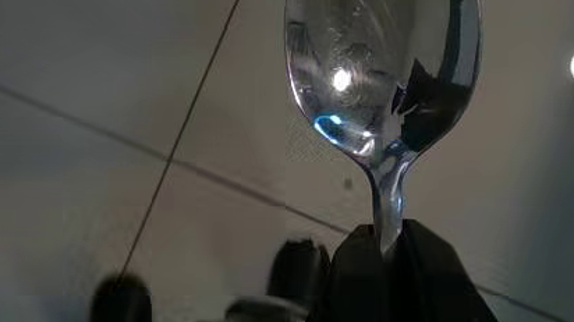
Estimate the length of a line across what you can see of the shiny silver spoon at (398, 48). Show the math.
Actual span ≈ 4.0 cm
Edges: (286, 48), (479, 48)
Apparent span = 479 - 286 = 193 px
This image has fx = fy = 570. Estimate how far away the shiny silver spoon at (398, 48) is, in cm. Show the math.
Distance from the camera = focal length * actual span / apparent span = 570 * 4.0 / 193 = 11.8 cm
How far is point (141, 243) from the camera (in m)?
0.662
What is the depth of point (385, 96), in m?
0.114
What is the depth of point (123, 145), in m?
0.676
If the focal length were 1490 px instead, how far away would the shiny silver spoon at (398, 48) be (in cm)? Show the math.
Distance from the camera = focal length * actual span / apparent span = 1490 * 4.0 / 193 = 30.9 cm
